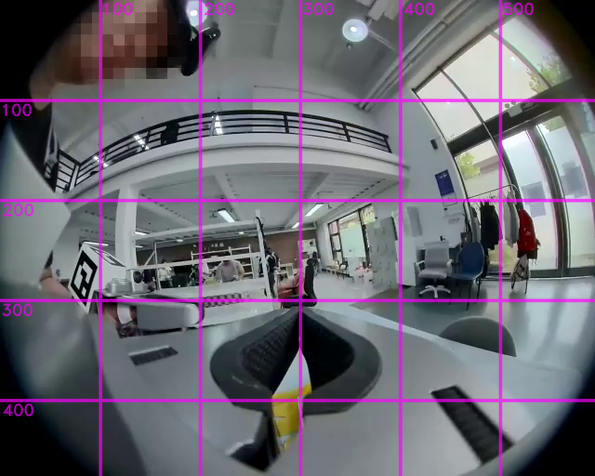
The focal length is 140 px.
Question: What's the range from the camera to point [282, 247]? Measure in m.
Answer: 5.14

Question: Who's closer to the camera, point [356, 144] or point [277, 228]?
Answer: point [356, 144]

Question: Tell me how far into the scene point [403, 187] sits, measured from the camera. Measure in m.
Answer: 2.91

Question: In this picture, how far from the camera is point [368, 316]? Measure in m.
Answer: 0.65

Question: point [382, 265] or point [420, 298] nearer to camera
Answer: point [420, 298]

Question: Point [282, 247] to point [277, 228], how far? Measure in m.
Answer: 0.76

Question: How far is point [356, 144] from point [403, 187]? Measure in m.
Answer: 1.72

